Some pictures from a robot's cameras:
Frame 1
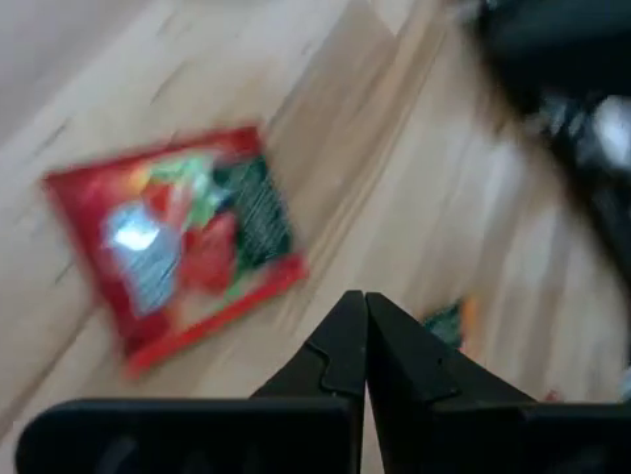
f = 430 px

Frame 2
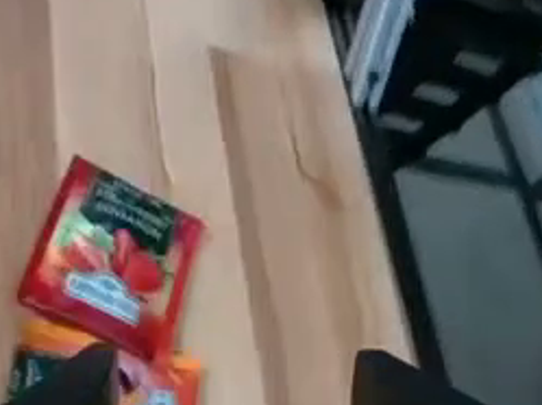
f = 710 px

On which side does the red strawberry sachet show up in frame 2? left
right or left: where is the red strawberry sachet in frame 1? left
